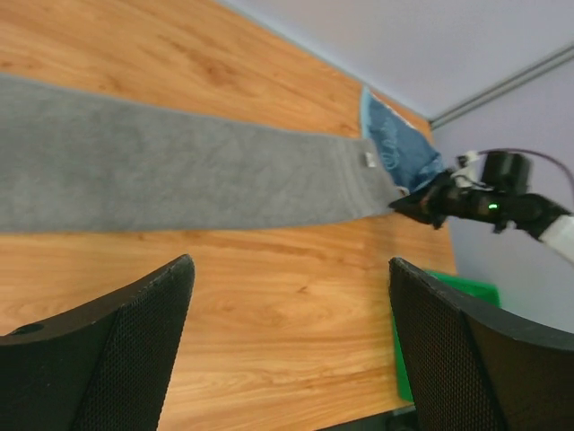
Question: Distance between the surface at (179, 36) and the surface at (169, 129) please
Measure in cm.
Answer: 17.5cm.

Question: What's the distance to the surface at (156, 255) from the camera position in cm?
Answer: 43.5cm.

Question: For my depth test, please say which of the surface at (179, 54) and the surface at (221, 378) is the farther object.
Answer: The surface at (179, 54).

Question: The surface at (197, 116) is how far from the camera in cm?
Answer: 52.2cm.

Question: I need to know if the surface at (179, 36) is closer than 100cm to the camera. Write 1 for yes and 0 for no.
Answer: 1

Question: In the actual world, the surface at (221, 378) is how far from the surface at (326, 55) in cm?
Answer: 67.3cm.

